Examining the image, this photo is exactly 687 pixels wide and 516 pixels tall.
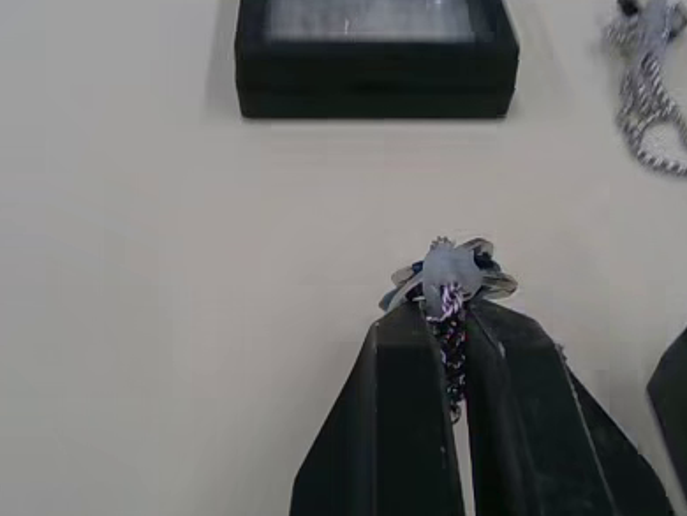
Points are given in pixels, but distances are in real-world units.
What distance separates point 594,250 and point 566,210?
1.3cm

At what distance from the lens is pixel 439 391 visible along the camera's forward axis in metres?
0.072

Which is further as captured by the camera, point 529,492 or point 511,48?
point 511,48

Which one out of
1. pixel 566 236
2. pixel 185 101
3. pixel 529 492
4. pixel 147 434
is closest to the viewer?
pixel 529 492

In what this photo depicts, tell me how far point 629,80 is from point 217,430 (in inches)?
5.70

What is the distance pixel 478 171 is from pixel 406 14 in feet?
0.195

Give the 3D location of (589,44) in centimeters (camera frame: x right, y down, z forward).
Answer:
(7.3, -6.4, 20.3)

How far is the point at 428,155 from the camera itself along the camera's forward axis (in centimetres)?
17.2

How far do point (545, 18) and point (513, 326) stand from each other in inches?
6.27

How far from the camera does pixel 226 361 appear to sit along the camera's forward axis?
0.132 m

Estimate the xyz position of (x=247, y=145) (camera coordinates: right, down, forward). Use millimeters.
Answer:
(-24, -28, 174)

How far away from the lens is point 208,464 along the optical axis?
11.9 cm

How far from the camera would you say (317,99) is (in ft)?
0.573

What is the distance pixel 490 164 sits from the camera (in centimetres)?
16.9

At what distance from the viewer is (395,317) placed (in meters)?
0.090

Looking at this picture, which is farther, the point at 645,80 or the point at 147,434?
the point at 645,80

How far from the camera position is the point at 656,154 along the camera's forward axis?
0.559ft

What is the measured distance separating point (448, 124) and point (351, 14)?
0.047 metres

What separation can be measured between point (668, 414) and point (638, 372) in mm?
12

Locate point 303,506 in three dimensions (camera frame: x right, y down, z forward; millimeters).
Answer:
(-4, 24, 66)

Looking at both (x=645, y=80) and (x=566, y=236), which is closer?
(x=566, y=236)

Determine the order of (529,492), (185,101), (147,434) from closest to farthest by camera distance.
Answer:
(529,492)
(147,434)
(185,101)

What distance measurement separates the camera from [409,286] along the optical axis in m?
0.101
